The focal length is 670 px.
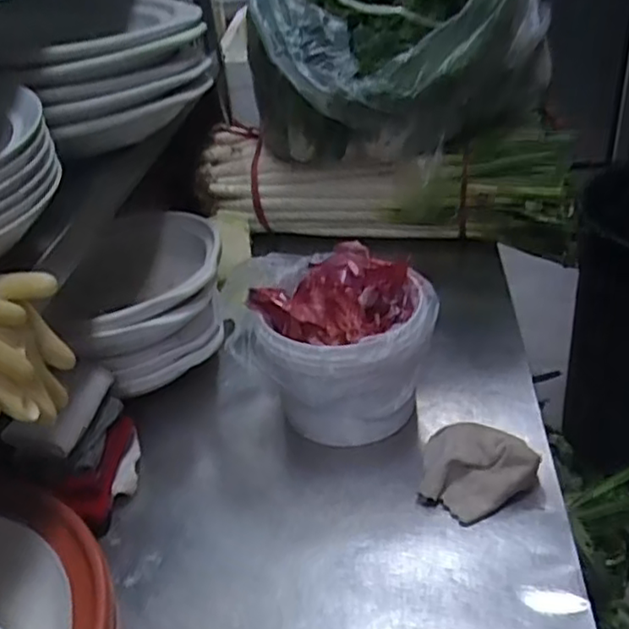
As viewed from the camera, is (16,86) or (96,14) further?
(96,14)

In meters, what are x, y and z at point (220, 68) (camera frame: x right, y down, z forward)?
(-0.176, -0.461, 1.250)

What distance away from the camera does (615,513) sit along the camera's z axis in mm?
918

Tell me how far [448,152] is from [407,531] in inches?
24.69

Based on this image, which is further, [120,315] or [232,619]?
[120,315]

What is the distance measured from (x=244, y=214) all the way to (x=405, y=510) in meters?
0.62

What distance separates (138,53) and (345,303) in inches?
13.81

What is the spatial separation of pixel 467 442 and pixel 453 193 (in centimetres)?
48.3

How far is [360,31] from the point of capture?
102.9 cm

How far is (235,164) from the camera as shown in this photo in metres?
1.18

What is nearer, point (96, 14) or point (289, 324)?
point (289, 324)

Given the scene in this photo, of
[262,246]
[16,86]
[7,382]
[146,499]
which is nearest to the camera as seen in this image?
[7,382]

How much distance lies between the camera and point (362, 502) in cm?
74.4

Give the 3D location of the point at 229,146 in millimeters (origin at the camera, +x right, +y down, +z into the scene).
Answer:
(-152, -300, 1197)

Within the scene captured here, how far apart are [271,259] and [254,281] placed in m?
0.04

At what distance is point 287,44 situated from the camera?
0.99 meters

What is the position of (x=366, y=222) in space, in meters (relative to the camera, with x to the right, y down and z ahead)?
(0.092, -0.162, 1.185)

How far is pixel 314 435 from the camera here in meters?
0.82

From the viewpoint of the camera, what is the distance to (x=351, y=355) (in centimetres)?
71.5

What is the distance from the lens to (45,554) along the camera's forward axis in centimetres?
61.3

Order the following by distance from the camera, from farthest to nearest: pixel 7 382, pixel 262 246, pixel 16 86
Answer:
pixel 262 246, pixel 16 86, pixel 7 382

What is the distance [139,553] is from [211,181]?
0.68m

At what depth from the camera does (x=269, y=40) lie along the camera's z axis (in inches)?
40.14
